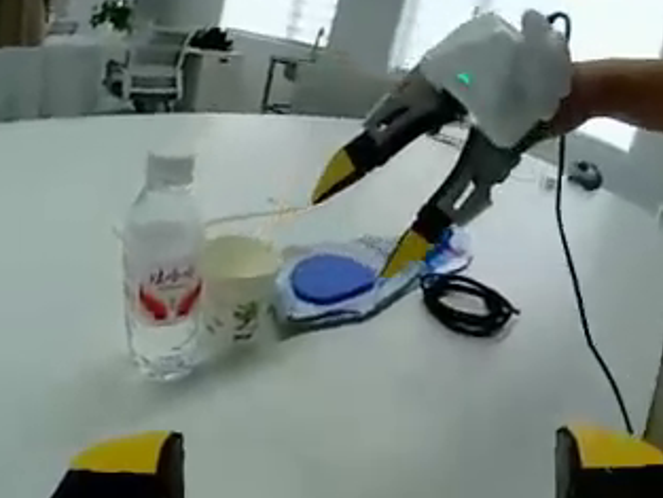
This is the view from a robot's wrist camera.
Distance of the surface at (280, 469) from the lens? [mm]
Roughly 277 millimeters from the viewpoint.
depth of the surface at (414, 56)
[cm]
280.1 centimeters.
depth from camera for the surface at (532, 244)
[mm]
792 millimeters from the camera.
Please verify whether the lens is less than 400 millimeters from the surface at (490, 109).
yes
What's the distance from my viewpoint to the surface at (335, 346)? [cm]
41.4 centimeters, roughly.
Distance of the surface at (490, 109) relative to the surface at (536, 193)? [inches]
I'd say 44.6 inches.
